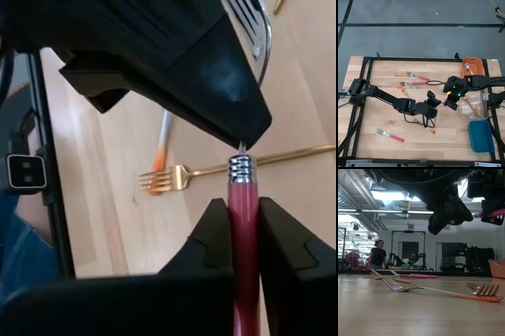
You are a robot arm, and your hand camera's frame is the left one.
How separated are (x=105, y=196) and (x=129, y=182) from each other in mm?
41

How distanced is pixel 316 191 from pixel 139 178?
0.184 m

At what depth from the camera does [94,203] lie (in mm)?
378

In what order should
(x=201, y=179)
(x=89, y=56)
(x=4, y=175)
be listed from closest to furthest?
(x=89, y=56)
(x=201, y=179)
(x=4, y=175)

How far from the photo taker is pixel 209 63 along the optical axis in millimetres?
93

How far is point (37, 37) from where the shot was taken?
98 millimetres

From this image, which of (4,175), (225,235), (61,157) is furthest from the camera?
(61,157)

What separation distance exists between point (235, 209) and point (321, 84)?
0.183m

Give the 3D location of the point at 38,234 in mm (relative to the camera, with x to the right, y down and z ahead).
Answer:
(-184, 97, 467)

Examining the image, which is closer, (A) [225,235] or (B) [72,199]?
(A) [225,235]

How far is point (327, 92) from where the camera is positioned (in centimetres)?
22.1

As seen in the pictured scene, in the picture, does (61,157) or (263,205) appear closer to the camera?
(263,205)

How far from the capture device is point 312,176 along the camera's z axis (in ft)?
0.738

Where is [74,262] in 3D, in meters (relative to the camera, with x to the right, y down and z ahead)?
(-0.115, 0.119, 0.398)

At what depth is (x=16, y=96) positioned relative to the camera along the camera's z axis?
0.516 m

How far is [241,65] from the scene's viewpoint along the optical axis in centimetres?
9.5

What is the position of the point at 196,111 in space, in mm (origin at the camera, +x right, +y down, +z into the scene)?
(11, -20, 108)

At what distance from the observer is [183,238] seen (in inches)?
11.69

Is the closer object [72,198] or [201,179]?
[201,179]

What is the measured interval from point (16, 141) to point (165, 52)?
1.245 ft

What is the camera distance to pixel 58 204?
420mm

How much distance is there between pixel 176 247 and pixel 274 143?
13.9 cm

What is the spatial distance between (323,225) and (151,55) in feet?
0.634
